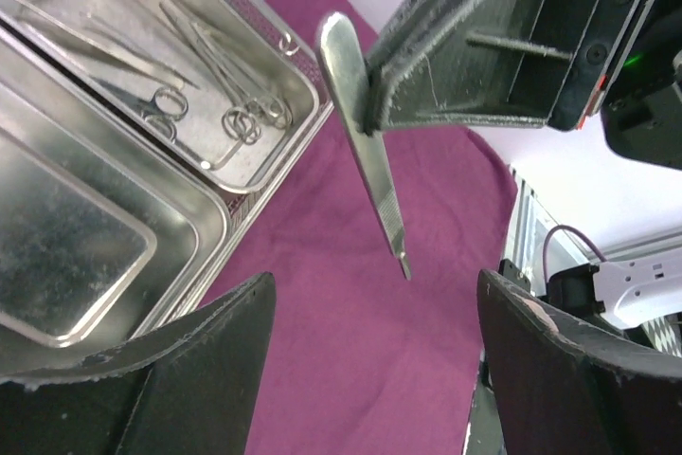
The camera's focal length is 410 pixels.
In the approach direction, what's the distance between the fingertips and the shiny steel tray at (62,248) (centimetres)? Use a full sentence. Answer: The approach depth from the fingertips to the shiny steel tray at (62,248) is about 8cm.
lateral delta fingertips to the shiny steel tray at (62,248)
I need it in centimetres. Use a full sentence. Answer: Laterally, the shiny steel tray at (62,248) lies away from the gripper tips by 20cm to the left.
